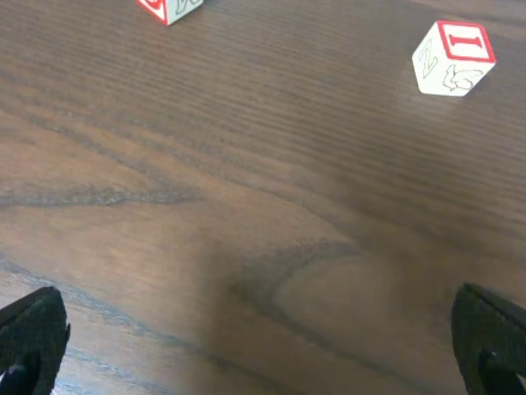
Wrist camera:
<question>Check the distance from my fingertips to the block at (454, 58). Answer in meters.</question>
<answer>Distance is 0.187 m.</answer>
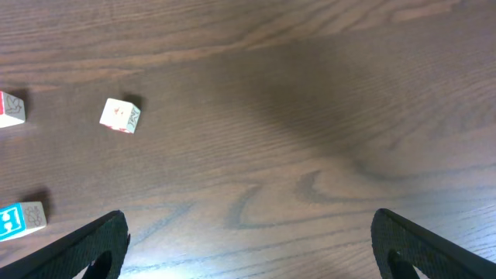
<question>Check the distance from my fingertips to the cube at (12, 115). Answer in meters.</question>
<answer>Distance is 0.332 m.</answer>
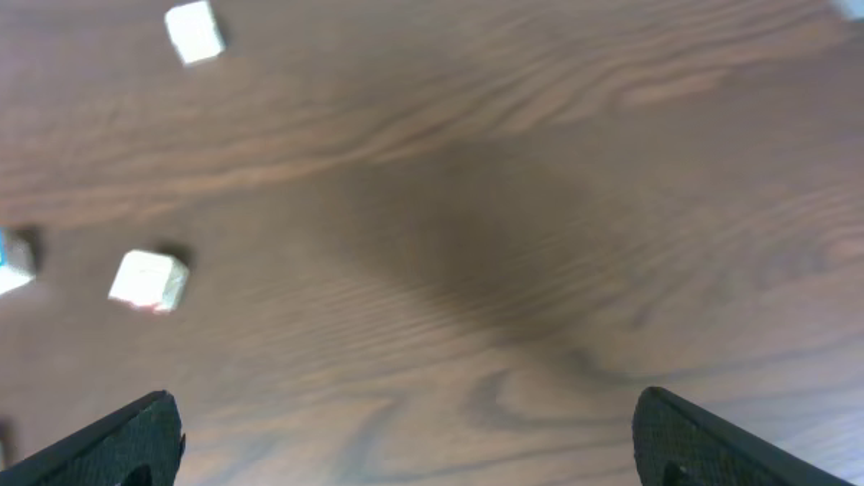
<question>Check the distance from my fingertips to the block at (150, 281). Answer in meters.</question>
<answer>Distance is 0.262 m.</answer>
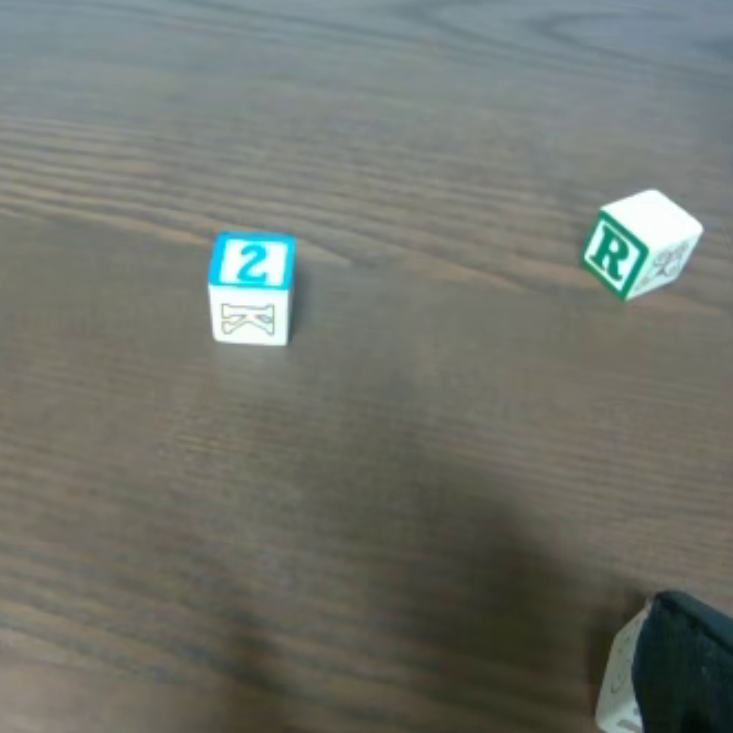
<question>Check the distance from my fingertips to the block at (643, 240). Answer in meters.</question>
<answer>Distance is 0.245 m.</answer>
